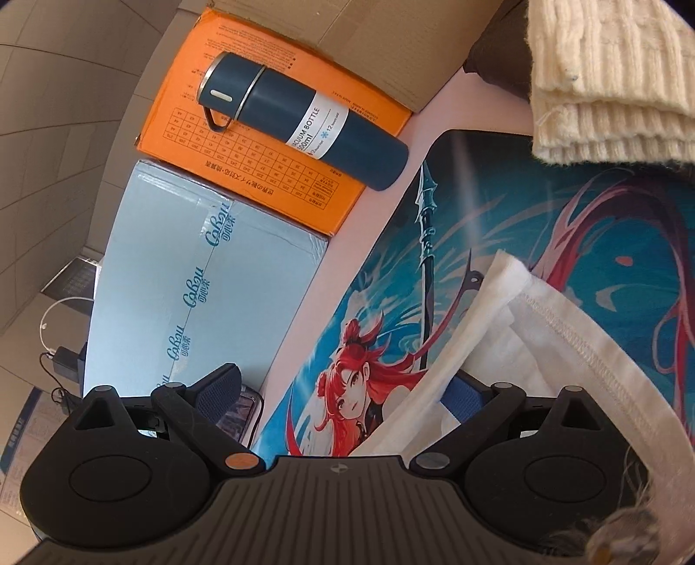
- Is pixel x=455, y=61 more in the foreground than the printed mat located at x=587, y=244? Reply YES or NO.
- NO
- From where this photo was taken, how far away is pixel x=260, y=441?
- about 39.8 cm
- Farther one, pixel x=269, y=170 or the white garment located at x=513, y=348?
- pixel x=269, y=170
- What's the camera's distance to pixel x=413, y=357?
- about 21.2 cm
